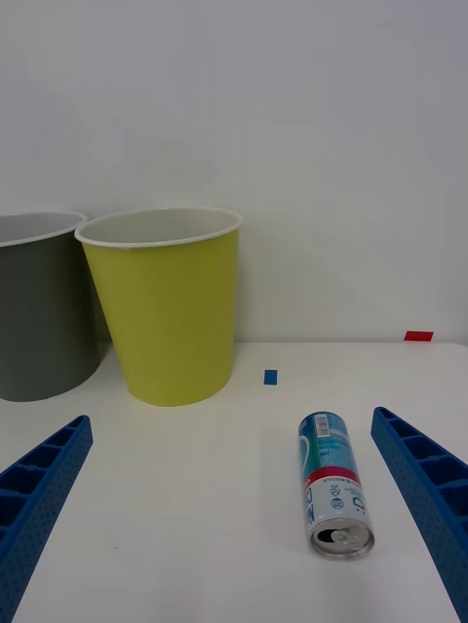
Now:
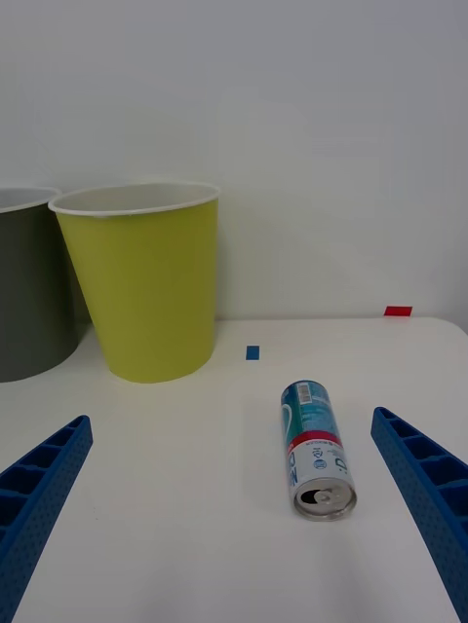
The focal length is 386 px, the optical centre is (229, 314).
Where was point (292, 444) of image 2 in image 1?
[309, 479]
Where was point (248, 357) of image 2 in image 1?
[265, 382]
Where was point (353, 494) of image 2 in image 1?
[371, 536]
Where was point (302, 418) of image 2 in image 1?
[320, 452]
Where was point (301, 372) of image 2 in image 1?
[319, 399]
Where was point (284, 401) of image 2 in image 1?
[301, 432]
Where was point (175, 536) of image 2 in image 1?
[192, 570]
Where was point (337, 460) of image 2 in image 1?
[355, 500]
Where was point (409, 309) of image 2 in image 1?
[430, 334]
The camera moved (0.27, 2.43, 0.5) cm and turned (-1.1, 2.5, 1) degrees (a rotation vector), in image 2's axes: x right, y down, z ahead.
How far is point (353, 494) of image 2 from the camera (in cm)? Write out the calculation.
In image 1: (371, 536)
Lens distortion: small
With the camera's turn undone = (371, 536) rotated by (1.1, -2.5, -1) degrees = (354, 521)
Parallax in y = 521 − 494 = 27 px
Pixels from centre = 521 − 314 = 207 px
Depth = (focal length × move down − pixels from centre × move ahead) / parallax = (386 × 2.43 − 207 × 0.5) / 27 = (937.98 − 103.5) / 27 = 834.48 / 27 = 30.9 cm
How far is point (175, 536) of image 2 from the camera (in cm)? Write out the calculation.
In image 1: (192, 570)
Lens distortion: too large to triangulate
Depth ≈ 31.1 cm
